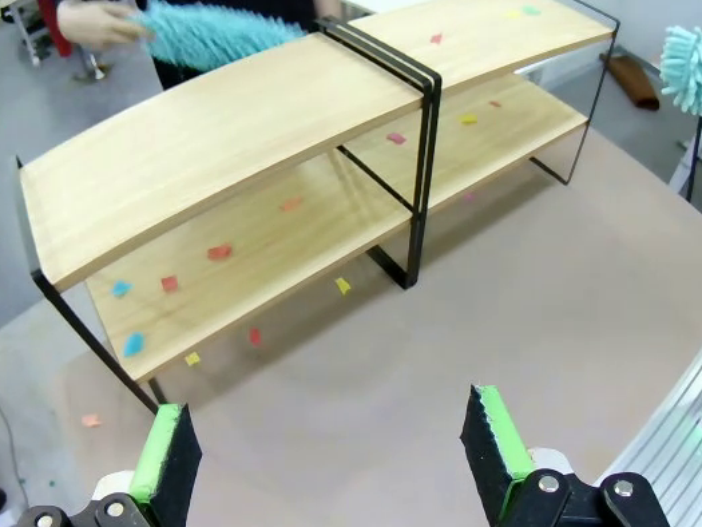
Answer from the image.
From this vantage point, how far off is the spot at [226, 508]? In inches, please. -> 21.4 inches
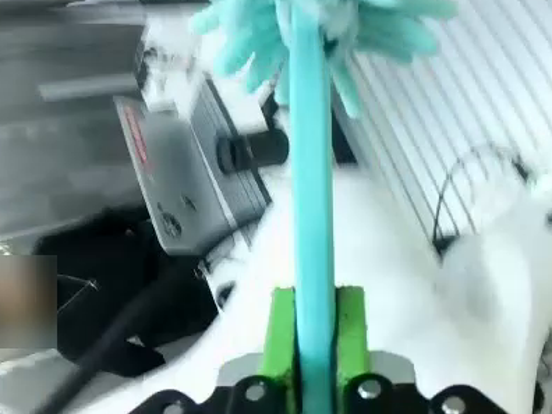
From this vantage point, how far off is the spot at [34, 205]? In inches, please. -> 104.9 inches
